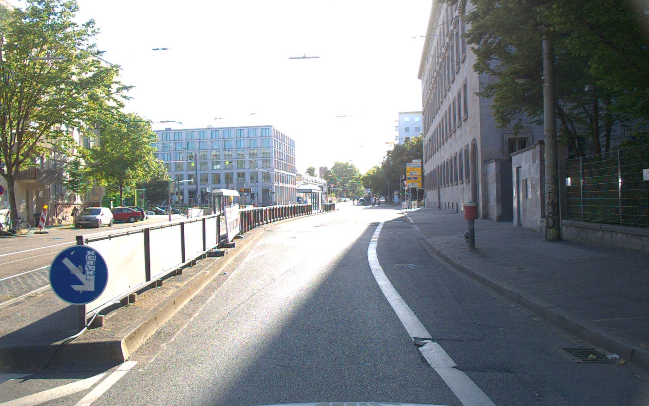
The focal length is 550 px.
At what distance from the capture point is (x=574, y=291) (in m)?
8.12

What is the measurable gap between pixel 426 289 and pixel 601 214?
854 cm

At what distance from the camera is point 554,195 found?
52.1 ft

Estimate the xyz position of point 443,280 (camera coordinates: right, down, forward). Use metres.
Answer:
(2.19, 1.48, 10.49)

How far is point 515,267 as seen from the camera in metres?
10.8

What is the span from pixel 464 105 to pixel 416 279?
29.5 m

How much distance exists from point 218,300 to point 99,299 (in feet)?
9.31

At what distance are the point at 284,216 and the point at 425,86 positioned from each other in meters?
43.7

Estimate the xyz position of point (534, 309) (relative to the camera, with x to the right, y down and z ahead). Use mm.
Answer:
(2927, 1492, 7795)

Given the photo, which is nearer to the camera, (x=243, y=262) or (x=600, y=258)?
(x=600, y=258)

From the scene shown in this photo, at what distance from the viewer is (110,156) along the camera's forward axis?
55132 millimetres

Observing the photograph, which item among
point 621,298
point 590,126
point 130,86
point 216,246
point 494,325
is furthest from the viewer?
point 130,86

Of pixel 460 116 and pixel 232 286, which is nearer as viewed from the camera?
pixel 232 286

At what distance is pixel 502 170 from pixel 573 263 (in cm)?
1874

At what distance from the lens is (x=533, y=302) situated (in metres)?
7.97

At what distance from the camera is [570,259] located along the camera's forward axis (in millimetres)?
11365

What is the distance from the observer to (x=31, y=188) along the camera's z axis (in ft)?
147

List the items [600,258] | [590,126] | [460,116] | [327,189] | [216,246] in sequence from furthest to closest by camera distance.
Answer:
1. [327,189]
2. [460,116]
3. [590,126]
4. [216,246]
5. [600,258]

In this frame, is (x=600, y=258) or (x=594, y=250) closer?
(x=600, y=258)

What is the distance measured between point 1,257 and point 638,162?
1820cm

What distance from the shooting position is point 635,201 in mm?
14359

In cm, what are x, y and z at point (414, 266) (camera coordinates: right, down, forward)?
(195, 144, 1250)

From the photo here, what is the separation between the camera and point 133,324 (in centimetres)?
558
